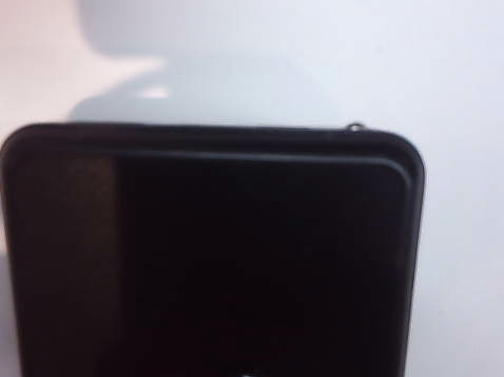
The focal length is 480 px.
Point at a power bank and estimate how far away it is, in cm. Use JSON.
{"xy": [212, 282], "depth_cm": 7.7}
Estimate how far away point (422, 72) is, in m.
0.09
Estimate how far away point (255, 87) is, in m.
0.10
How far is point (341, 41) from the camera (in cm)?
9.3
